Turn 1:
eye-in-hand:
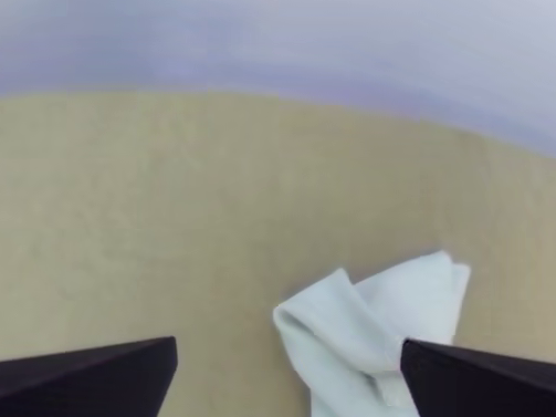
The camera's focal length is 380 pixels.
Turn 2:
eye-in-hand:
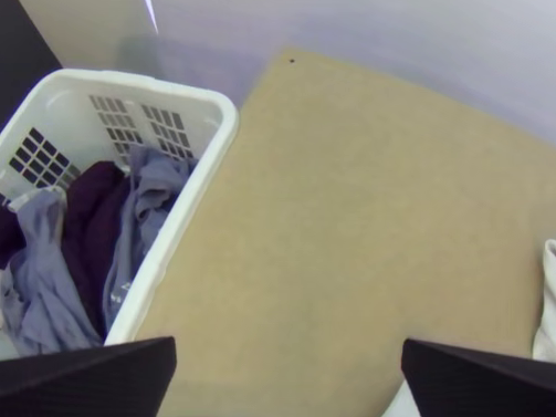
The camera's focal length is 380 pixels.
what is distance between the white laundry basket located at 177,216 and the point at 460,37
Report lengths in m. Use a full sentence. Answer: Taking depth into account, the white laundry basket located at 177,216 and the point at 460,37 are 0.48 m apart.
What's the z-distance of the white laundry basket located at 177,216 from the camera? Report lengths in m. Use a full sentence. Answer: The white laundry basket located at 177,216 has a depth from the camera of 0.40 m.
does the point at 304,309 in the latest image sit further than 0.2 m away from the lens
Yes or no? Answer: yes
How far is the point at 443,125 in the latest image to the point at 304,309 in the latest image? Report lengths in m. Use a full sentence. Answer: Measured in 3D, the distance from the point at 443,125 in the latest image to the point at 304,309 in the latest image is 0.29 m.
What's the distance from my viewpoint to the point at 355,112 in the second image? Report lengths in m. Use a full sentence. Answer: Looking through the camera, the point at 355,112 in the second image is about 0.46 m away.
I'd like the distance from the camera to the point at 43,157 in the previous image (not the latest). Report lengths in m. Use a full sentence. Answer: The scene depth at the point at 43,157 in the previous image (not the latest) is 0.25 m.
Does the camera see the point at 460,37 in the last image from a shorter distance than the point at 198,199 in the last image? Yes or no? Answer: no
